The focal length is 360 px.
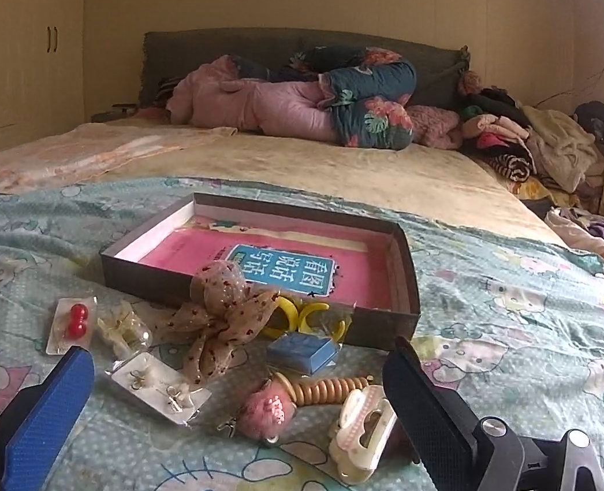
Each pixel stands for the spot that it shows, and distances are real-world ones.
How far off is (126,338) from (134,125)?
1.665 metres

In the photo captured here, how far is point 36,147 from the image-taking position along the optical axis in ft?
3.476

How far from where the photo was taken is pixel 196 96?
1537 millimetres

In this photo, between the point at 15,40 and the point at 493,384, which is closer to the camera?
the point at 493,384

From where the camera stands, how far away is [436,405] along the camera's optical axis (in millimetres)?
83

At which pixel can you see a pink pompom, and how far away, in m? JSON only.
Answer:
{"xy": [264, 408], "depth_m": 0.197}

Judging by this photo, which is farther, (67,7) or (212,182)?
(67,7)

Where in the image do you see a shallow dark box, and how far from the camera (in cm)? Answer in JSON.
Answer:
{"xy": [150, 285], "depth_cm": 30.3}

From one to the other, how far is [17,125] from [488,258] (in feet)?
9.100

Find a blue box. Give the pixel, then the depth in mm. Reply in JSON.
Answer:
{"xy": [303, 354], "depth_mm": 232}

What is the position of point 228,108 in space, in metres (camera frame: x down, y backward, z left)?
(-0.591, -1.421, 0.299)

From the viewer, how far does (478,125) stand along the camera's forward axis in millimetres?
1536

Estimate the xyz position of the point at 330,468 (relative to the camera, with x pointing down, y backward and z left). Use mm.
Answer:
(138, -190, -24)

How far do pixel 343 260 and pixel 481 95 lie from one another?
1.889 meters

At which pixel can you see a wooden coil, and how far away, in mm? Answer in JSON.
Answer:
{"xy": [329, 387], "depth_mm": 239}

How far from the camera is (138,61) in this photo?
2.273 metres

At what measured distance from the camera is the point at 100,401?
20.1cm

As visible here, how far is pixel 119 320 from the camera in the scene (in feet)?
0.818

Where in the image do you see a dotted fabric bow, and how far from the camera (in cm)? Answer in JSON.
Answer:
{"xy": [228, 318], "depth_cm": 26.2}

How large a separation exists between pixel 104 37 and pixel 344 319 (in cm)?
306.9

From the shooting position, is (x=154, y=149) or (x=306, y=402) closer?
(x=306, y=402)

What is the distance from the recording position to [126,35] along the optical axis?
2189 mm
